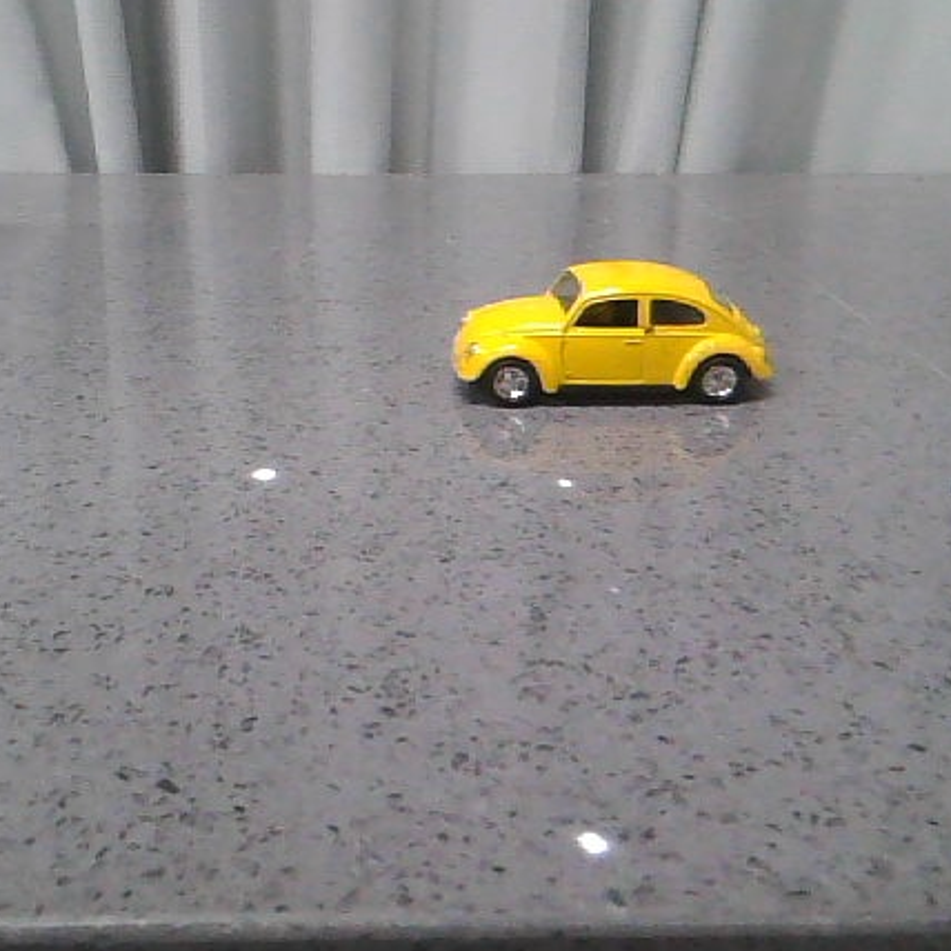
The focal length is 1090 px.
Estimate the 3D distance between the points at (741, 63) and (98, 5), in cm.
42.7
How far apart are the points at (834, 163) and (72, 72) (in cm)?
56.3
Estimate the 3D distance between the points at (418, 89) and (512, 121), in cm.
10.0
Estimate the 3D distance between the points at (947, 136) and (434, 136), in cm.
35.7
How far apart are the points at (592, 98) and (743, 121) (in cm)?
10.4
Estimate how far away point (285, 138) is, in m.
0.84
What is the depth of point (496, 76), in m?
0.74
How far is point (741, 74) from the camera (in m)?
0.73
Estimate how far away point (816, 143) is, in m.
0.81
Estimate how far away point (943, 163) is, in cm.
76.5
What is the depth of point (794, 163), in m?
0.80
